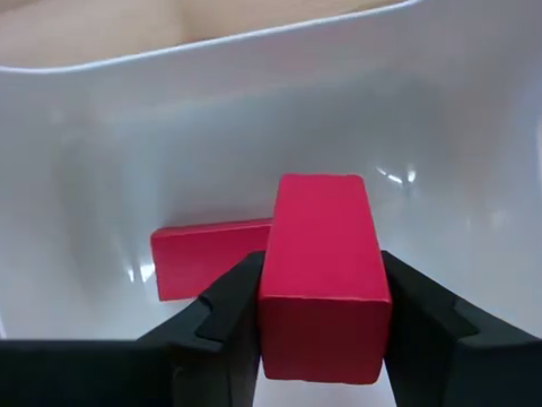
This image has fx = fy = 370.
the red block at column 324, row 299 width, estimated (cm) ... 3
